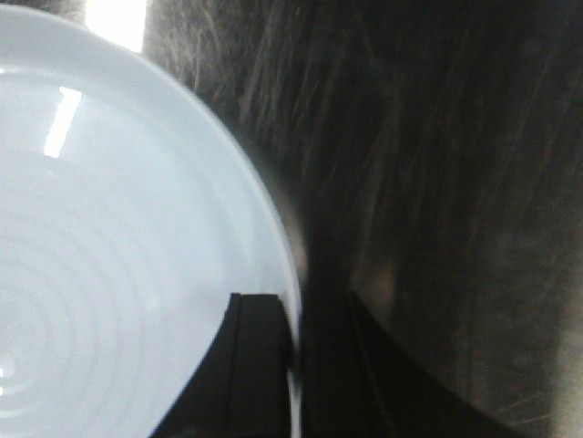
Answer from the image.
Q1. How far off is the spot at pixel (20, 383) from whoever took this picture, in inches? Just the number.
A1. 5.5

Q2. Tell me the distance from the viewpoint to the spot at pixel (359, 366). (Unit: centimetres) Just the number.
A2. 8.5

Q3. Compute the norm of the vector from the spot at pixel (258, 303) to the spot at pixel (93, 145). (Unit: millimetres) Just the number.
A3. 71

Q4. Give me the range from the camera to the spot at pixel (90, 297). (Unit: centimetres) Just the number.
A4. 13.8

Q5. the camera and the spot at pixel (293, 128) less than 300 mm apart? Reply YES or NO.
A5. YES

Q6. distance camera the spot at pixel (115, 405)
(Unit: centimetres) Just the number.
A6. 13.9

